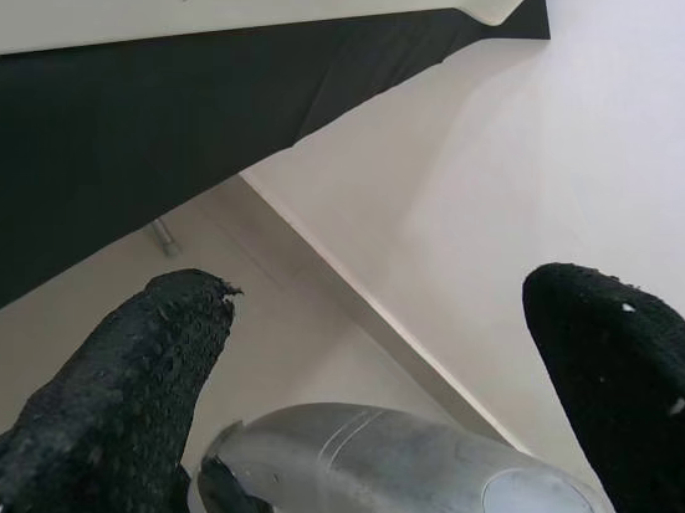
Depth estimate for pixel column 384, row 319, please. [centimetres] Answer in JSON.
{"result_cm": 106.4}
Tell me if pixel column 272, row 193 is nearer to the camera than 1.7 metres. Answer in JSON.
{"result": true}
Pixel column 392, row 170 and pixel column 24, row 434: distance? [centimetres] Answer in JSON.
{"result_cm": 81.7}
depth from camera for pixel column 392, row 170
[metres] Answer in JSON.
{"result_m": 0.849}
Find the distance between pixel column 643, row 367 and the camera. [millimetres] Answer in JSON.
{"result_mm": 71}
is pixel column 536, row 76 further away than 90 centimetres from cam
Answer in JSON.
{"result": false}
